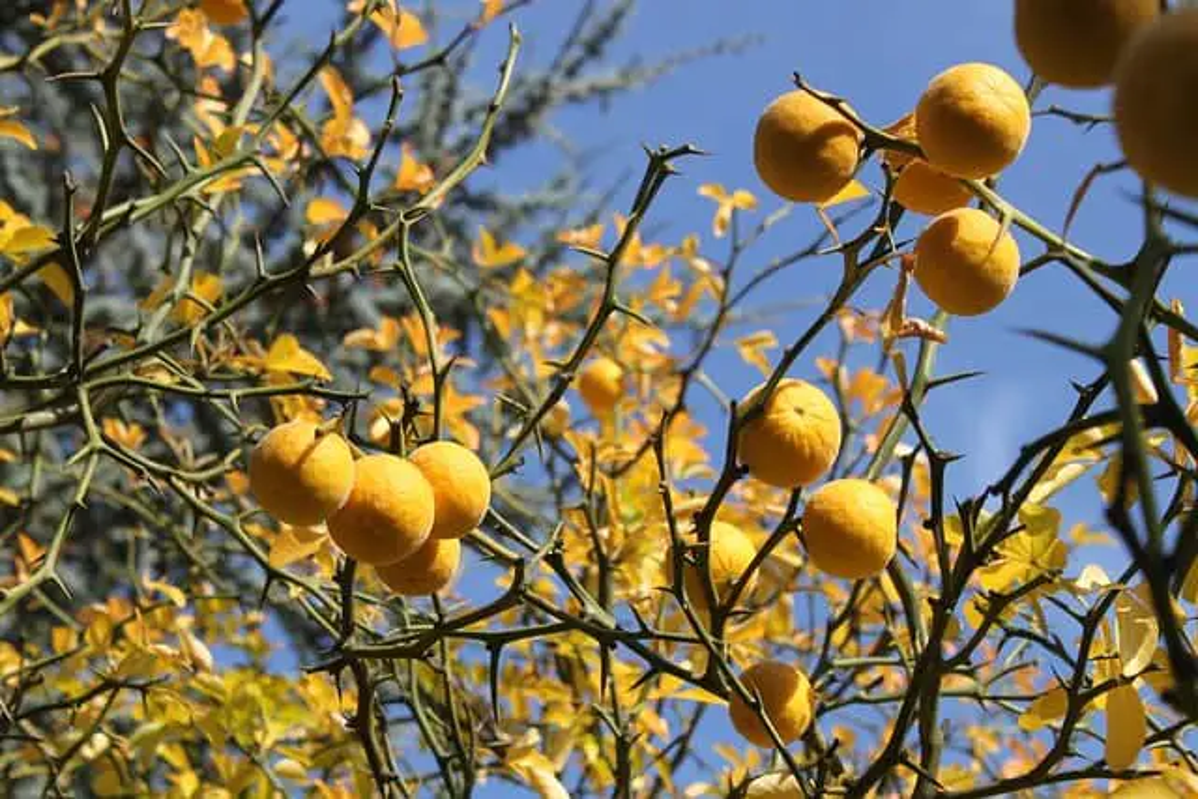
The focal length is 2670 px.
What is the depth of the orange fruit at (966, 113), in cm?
96.7
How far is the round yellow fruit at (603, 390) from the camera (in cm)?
168.9
